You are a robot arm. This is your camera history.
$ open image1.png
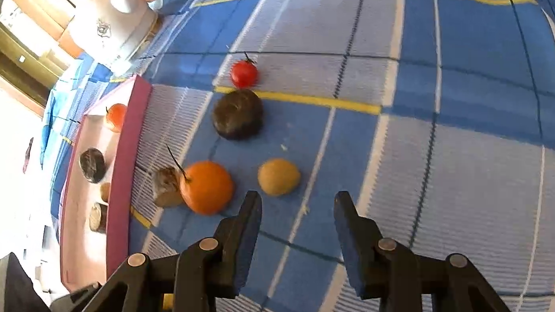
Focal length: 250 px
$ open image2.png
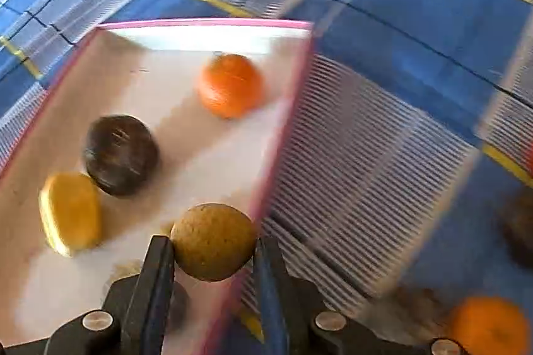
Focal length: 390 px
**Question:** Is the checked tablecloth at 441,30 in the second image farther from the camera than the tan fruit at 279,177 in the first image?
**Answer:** yes

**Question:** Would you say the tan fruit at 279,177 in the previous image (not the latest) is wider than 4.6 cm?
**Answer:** no

